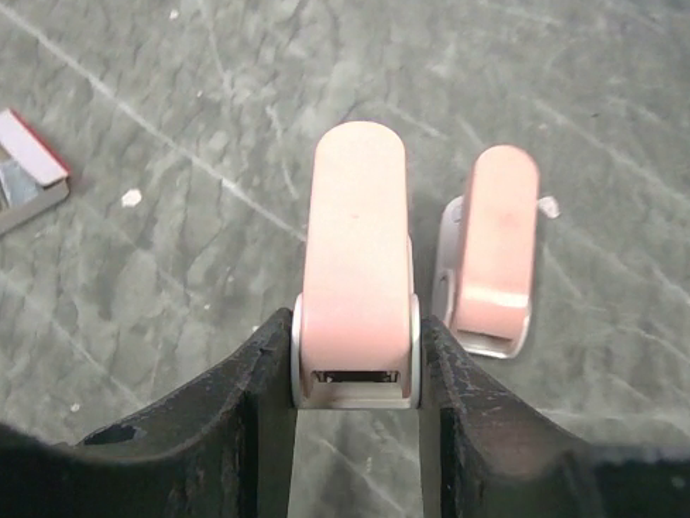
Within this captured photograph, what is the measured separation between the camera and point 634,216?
9.67 inches

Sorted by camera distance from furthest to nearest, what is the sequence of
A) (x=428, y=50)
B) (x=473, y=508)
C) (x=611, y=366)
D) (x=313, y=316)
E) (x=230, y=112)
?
(x=428, y=50)
(x=230, y=112)
(x=611, y=366)
(x=313, y=316)
(x=473, y=508)

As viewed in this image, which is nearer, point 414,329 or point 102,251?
point 414,329

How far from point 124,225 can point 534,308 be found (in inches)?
5.86

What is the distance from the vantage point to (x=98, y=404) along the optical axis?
0.614 ft

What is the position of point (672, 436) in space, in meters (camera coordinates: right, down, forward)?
(0.112, 0.061, 0.201)

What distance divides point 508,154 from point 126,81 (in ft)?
0.510

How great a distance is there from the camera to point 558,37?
11.65 inches

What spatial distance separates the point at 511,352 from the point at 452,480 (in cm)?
11.5

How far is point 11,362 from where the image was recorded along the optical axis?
7.50 inches

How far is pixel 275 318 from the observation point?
142 mm

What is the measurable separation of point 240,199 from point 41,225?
0.221 ft

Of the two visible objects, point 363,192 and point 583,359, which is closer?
point 363,192

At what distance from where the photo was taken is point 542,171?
252 mm

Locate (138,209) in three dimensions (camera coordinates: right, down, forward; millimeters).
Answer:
(-73, -18, 221)

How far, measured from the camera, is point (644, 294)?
227 millimetres

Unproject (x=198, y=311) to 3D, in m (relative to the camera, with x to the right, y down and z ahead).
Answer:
(-0.048, 0.017, 0.205)

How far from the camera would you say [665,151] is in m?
0.266

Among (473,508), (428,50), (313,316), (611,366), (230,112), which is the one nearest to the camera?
(473,508)

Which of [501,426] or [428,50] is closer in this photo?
[501,426]

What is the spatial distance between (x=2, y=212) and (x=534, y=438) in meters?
0.197

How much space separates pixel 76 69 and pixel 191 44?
0.047 meters

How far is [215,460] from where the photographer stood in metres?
0.074
